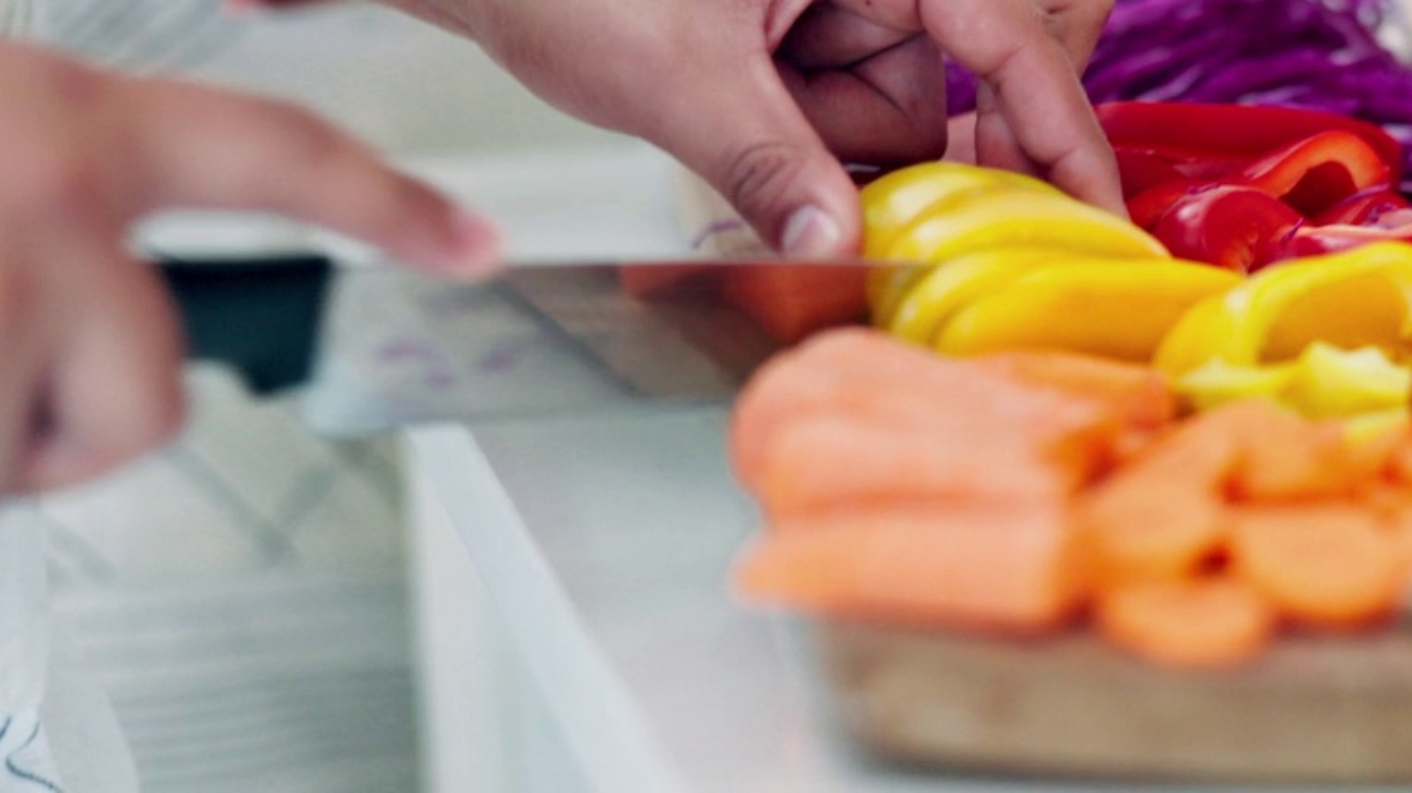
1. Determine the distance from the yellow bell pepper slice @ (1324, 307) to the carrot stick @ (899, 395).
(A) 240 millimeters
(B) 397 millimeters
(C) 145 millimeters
C
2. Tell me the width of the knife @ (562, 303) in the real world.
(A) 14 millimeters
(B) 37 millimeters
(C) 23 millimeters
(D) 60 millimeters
B
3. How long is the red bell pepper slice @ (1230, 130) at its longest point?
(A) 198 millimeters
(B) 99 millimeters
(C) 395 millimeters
B
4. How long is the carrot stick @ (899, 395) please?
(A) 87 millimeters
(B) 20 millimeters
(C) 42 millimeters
A
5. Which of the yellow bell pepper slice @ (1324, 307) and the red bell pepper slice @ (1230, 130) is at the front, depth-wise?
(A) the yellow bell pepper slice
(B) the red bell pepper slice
A
